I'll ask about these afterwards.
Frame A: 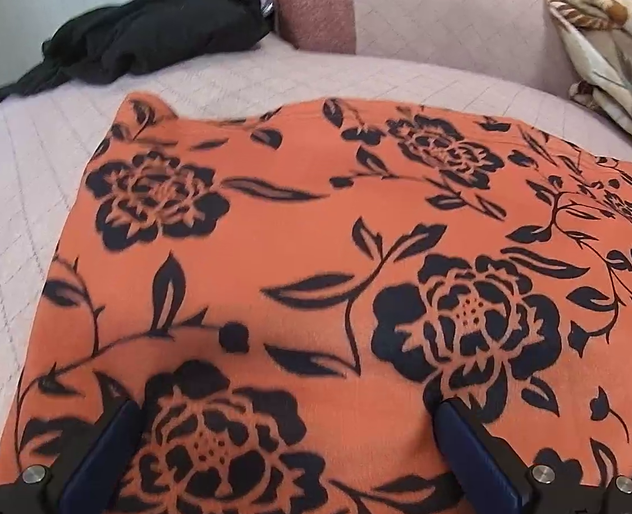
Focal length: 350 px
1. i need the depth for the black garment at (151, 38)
Its depth is about 27.7 centimetres.
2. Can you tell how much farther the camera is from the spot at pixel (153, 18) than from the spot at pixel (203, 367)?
Looks like 16.1 centimetres.
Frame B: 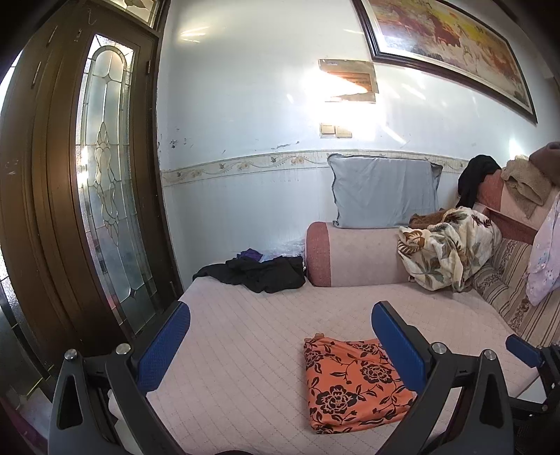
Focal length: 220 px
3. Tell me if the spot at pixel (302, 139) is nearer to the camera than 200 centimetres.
yes
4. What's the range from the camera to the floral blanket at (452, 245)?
66.8 centimetres, roughly.
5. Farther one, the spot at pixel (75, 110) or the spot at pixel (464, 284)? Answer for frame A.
The spot at pixel (75, 110) is further.
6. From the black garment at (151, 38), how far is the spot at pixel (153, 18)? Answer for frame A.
Estimated: 2.6 centimetres.
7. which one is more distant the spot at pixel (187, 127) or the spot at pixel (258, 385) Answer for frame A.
the spot at pixel (187, 127)
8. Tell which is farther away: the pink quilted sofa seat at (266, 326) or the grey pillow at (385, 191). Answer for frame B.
I'd go with the grey pillow.
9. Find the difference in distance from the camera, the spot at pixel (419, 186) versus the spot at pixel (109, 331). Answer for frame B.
Around 26.2 centimetres, I think.
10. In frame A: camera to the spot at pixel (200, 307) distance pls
It's about 12.0 centimetres away.
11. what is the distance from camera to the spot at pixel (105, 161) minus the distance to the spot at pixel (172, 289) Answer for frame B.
Something like -51.8 centimetres.
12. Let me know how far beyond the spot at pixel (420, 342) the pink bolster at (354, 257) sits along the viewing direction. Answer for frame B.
Just about 83.1 centimetres.
